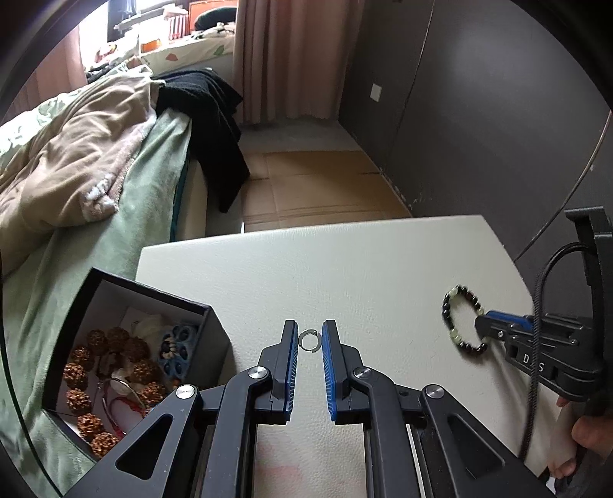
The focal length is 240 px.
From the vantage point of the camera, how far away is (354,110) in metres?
1.182

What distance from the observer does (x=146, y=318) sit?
0.135 m

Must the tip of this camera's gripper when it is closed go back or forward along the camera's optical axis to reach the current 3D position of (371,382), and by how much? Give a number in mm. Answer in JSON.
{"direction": "back", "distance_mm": 57}

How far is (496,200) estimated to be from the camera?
1.666ft

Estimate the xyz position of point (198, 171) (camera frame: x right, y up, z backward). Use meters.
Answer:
(-0.316, 0.275, -0.585)

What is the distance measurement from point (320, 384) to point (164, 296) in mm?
116

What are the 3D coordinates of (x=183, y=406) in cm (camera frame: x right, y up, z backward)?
(-4.0, -4.5, -5.8)

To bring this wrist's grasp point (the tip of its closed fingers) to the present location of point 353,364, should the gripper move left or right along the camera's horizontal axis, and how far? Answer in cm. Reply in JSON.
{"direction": "right", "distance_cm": 1.8}

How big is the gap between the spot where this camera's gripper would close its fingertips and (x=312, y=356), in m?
0.043

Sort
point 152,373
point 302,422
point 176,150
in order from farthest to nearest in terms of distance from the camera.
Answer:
point 176,150
point 302,422
point 152,373

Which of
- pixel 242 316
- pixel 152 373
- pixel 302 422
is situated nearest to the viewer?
pixel 152 373

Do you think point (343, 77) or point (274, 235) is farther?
point (343, 77)

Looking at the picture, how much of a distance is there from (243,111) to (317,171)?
2.133 ft

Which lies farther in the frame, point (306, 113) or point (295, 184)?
point (306, 113)

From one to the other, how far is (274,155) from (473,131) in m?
0.909

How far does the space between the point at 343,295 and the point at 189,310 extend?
120 mm

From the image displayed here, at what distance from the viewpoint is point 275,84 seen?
3.441ft

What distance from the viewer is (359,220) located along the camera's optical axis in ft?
2.878

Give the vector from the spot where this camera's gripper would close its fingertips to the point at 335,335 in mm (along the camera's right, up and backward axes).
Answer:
(13, 3, 25)

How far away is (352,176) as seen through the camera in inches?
41.09

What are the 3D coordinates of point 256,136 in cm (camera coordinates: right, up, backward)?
(-30.4, 76.2, -120.4)

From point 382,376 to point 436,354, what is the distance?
12.6cm

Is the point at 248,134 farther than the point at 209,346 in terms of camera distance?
Yes

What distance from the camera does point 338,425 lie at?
0.134 metres

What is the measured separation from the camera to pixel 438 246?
0.234 metres

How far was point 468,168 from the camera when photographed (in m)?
0.583

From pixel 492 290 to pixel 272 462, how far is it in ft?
0.890
